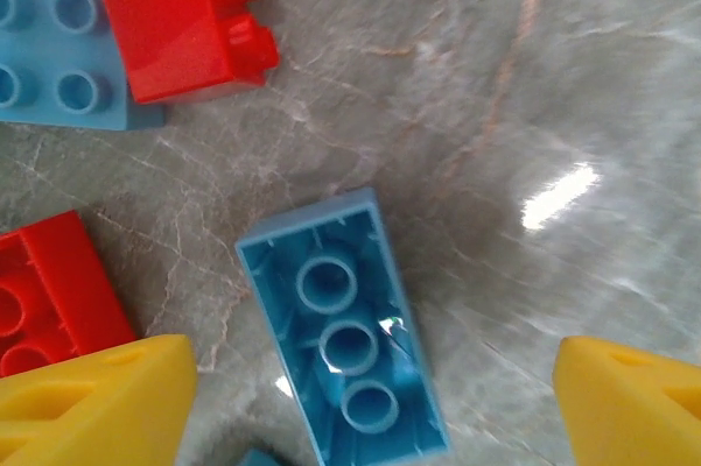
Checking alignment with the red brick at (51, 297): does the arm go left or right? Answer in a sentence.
To grasp the red brick at (51, 297), the jaws have to slide left.
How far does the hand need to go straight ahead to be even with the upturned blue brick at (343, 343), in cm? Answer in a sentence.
Along where the gripper points, the separation between its tips and the upturned blue brick at (343, 343) is 1.6cm.
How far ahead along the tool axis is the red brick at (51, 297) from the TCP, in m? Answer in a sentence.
Only counting the approach direction, the red brick at (51, 297) is forward of the fingertip plane by 0.010m.
